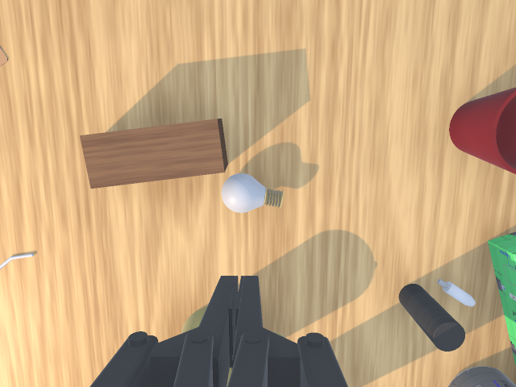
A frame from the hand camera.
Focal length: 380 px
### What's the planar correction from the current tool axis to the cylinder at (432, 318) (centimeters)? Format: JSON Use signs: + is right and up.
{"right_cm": 15.5, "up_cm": -10.2}

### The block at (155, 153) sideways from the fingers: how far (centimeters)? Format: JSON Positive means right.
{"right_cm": -8.0}

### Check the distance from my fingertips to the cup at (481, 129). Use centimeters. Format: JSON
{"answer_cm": 25.8}

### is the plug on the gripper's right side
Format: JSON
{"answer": true}

